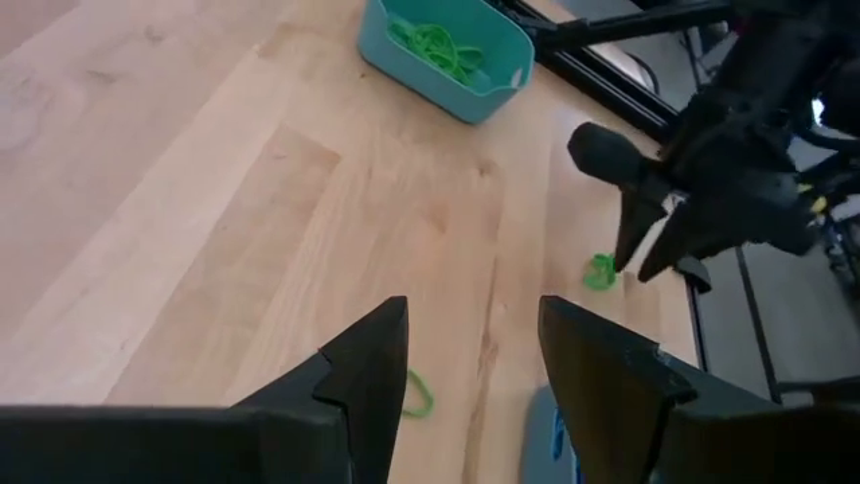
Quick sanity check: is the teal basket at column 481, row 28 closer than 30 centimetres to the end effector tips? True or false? false
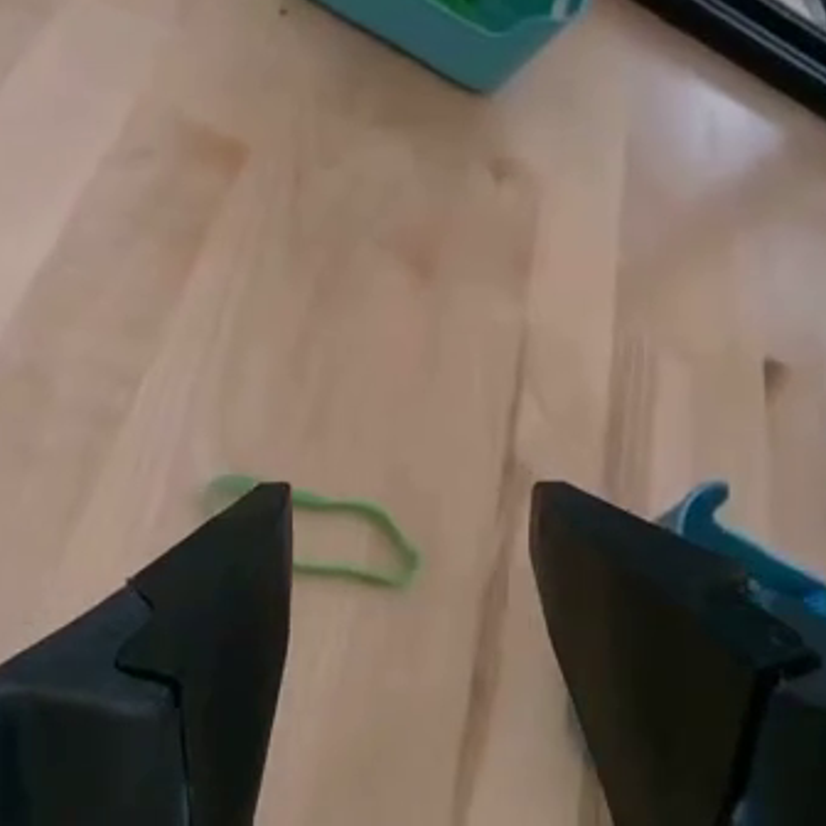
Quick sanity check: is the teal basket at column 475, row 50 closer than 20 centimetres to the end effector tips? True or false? false
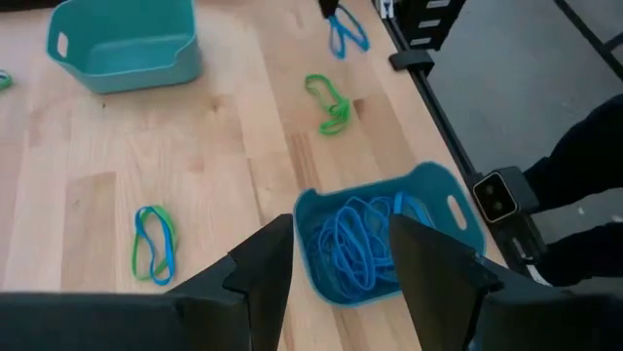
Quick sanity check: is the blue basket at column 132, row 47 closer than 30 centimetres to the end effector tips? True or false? false
